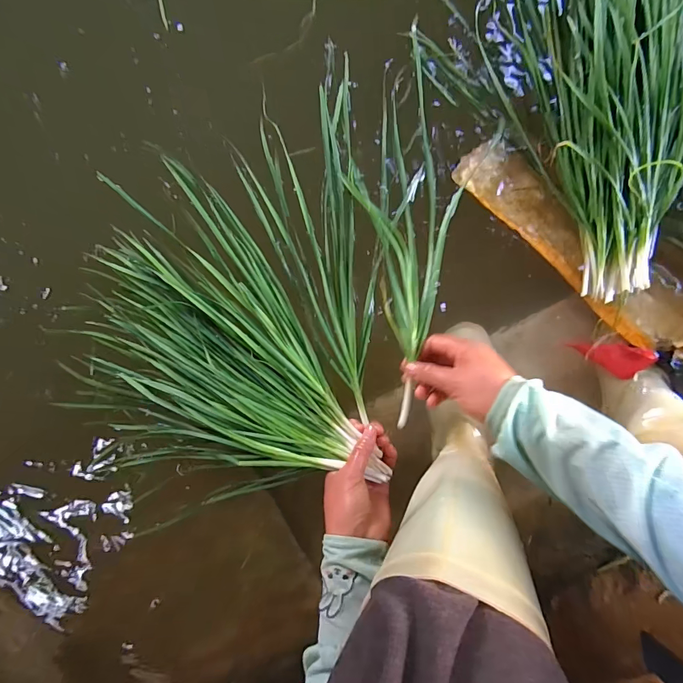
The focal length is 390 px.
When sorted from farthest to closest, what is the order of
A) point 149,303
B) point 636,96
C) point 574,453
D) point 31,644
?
point 31,644 → point 149,303 → point 636,96 → point 574,453

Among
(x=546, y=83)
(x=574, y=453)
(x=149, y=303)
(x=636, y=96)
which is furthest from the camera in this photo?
(x=149, y=303)

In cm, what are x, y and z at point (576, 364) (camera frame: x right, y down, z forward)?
(28.7, 2.8, 47.4)

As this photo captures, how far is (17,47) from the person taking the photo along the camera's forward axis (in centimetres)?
48.7

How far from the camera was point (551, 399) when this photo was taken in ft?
1.041

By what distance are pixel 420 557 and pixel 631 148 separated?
0.414m

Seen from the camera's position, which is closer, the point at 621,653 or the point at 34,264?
the point at 621,653

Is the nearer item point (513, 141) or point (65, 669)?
point (513, 141)

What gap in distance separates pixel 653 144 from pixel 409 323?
0.287 m

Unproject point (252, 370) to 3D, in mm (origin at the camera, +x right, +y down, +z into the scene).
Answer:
(-107, 35, 466)

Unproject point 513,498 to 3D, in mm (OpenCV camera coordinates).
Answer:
(226, 207, 509)

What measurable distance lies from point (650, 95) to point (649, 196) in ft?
0.304

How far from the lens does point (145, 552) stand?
566mm

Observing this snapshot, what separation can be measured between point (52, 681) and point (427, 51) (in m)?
1.098

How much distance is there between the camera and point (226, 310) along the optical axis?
1.549 ft

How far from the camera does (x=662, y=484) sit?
0.849 feet

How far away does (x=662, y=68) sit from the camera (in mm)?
373

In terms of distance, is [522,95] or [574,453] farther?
[522,95]

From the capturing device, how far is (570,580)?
0.460 meters

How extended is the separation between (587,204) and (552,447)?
26.3 cm

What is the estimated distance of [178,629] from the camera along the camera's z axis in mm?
606

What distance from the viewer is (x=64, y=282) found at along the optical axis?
0.578m

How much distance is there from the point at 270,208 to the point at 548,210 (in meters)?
0.315
